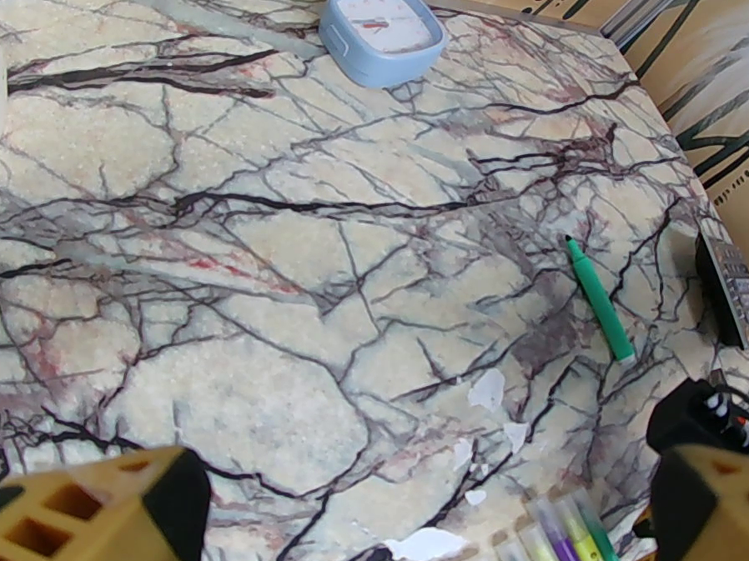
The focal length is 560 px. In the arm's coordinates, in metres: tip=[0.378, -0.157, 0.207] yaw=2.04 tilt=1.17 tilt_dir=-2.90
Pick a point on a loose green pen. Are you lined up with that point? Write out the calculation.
Loose green pen: at (598, 301)
Going straight down, the gripper lands at: (216, 513)
Gap right in the picture: about 0.283 m
Gap up in the picture: about 0.182 m
Picture right, in the arm's axes = (cos(yaw), sin(yaw)) = (cos(2.04), sin(2.04)) = (-0.452, 0.892)
Picture up, in the arm's axes = (-sin(yaw), cos(yaw)) = (-0.892, -0.452)
Move = gap right * picture right + gap up * picture up = 0.283 * (-0.452, 0.892) + 0.182 * (-0.892, -0.452) = (-0.290, 0.170) m
Goal = tip + move = (0.378, -0.157) + (-0.290, 0.170) = (0.088, 0.013) m
Distance to move = sqrt((-0.290)^2 + 0.170^2) = 0.336 m
Lined up (within 0.02 m)? 0.336 >= 0.02, so no
